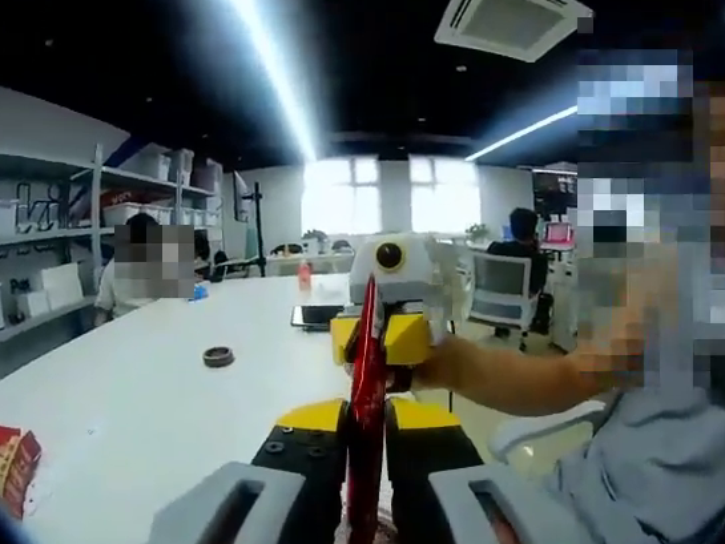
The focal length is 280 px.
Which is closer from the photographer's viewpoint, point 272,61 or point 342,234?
point 272,61

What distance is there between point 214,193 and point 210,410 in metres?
4.50

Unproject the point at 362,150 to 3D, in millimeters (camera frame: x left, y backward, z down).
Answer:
(20, -5027, -2310)

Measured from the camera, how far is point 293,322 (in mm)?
841

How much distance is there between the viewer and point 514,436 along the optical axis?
421 mm

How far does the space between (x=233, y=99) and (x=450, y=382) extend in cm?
349.4

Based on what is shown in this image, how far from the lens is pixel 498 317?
2.05 metres

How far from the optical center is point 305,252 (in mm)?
3522

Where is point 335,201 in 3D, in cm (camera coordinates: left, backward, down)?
(51.0, -517.8, -132.6)

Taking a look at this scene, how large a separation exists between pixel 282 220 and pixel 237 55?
3547 millimetres

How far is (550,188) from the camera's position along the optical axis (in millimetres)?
2156

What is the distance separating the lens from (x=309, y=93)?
273.9 centimetres

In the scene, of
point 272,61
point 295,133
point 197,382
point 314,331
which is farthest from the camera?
point 295,133

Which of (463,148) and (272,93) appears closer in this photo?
(272,93)

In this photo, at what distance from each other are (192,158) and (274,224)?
2167 millimetres

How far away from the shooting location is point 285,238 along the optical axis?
5.18 meters

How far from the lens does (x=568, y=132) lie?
3.21 meters
